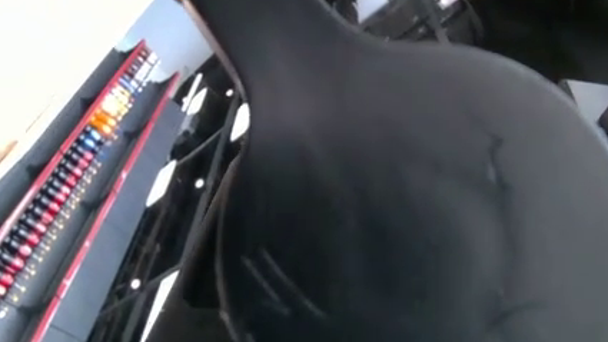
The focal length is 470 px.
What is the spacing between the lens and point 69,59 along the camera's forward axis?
0.90 meters

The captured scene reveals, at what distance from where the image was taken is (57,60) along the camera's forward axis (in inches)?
35.52

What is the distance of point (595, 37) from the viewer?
4.77 m

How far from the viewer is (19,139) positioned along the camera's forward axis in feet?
2.77

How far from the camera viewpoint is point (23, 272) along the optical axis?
8.225 feet
